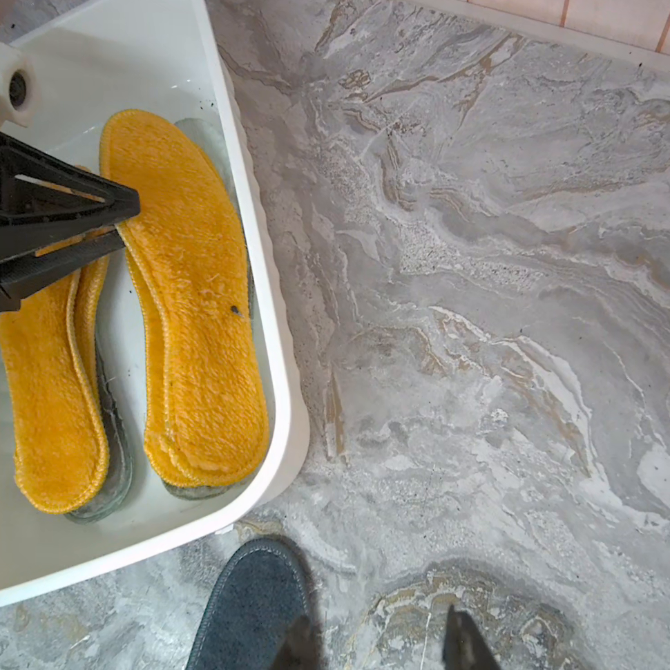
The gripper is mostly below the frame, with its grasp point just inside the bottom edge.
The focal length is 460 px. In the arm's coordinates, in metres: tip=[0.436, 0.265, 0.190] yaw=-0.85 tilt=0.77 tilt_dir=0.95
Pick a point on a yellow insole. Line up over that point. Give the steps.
Yellow insole: pixel (207, 418)
Going straight down, the gripper lands at: (456, 567)
Gap right in the picture ≈ -0.140 m
Gap up in the picture ≈ 0.077 m
Picture right, in the arm's axes = (cos(yaw), sin(yaw)) = (cos(-0.85), sin(-0.85)) = (0.660, -0.751)
Picture up, in the arm's axes = (-sin(yaw), cos(yaw)) = (0.751, 0.660)
Move = gap right * picture right + gap up * picture up = -0.140 * (0.660, -0.751) + 0.077 * (0.751, 0.660) = (-0.035, 0.156) m
Target = tip + move = (0.436, 0.265) + (-0.035, 0.156) = (0.401, 0.421) m
Length of the move = sqrt((-0.035)^2 + 0.156^2) = 0.160 m
Lined up before the move (within 0.02 m)? 0.160 >= 0.02, so no
